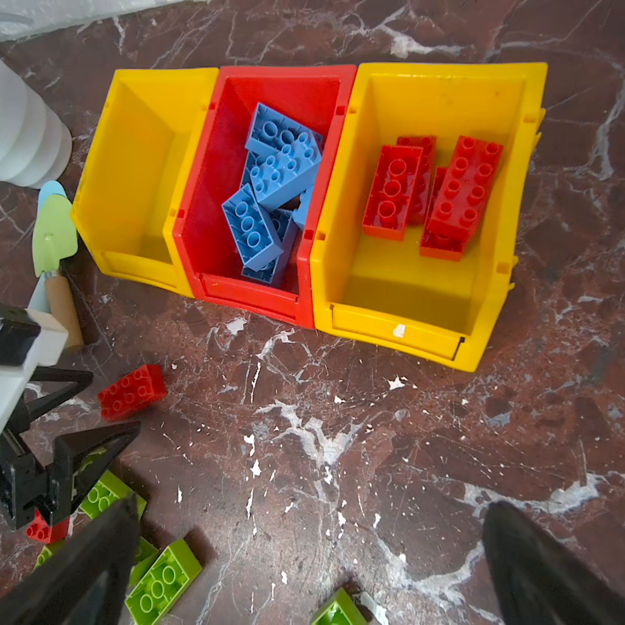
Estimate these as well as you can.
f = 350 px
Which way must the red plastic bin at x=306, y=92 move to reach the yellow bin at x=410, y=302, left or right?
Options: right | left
right
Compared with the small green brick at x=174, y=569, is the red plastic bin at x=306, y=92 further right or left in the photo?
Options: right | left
right
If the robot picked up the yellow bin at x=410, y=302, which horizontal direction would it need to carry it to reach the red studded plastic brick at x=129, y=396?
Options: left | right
left
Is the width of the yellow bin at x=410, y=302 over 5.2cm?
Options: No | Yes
Yes
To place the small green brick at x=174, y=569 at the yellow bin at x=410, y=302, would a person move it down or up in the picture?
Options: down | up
up
